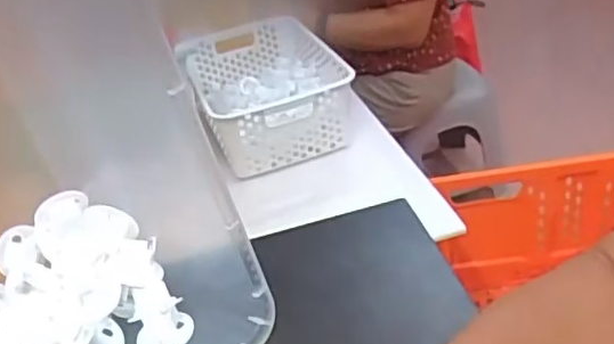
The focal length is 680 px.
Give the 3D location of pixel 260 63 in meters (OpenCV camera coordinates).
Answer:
(-0.085, -0.199, 1.252)

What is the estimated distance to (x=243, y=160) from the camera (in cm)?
95.7

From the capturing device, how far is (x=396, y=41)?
134.3 cm

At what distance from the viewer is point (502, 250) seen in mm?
1365

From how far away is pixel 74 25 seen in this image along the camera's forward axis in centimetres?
34.9

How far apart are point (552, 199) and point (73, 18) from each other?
3.684 ft

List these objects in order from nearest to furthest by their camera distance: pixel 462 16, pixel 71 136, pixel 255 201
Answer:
pixel 71 136 < pixel 255 201 < pixel 462 16

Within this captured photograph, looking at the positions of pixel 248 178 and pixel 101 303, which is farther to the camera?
pixel 248 178

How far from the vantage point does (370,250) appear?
1.404 feet

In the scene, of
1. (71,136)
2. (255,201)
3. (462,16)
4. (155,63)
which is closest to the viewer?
(155,63)

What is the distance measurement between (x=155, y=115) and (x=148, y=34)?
0.061 meters

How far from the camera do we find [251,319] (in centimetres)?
37.5

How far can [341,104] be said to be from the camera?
95.1cm

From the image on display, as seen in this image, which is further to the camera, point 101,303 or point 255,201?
point 255,201

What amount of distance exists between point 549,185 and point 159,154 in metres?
1.014

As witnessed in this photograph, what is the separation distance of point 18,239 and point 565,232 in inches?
45.76

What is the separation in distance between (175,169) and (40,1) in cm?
12.5

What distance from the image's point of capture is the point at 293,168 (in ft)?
3.208

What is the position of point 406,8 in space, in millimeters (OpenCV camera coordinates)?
(182, -299, 1261)

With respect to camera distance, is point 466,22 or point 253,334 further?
point 466,22

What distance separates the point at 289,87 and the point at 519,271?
2.148ft

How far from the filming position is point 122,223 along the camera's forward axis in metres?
0.398

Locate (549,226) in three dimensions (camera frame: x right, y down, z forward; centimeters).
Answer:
(47.2, 10.6, 133.8)
